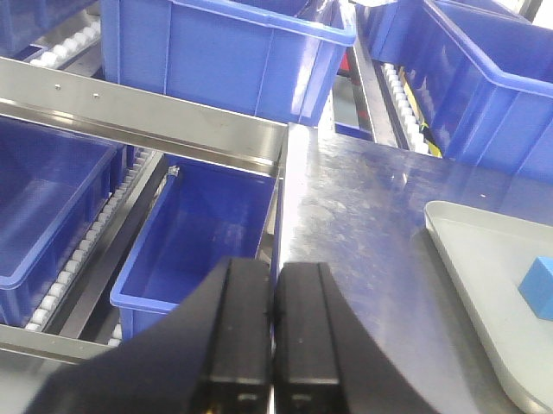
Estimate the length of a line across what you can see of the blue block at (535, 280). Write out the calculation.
Real span ≈ 4.3 cm
Edge pixels: (535, 259), (535, 315)
Apparent span = 315 − 259 = 56 px
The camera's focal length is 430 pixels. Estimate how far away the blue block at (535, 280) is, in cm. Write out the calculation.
Depth = focal length × real span / apparent span = 430 × 4.3 / 56 = 33.0 cm
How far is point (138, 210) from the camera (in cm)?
114.5
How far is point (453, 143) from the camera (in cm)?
63.8
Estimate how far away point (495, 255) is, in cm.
39.4
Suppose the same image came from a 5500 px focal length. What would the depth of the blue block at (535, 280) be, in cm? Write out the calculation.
Depth = focal length × real span / apparent span = 5500 × 4.3 / 56 = 422.3 cm
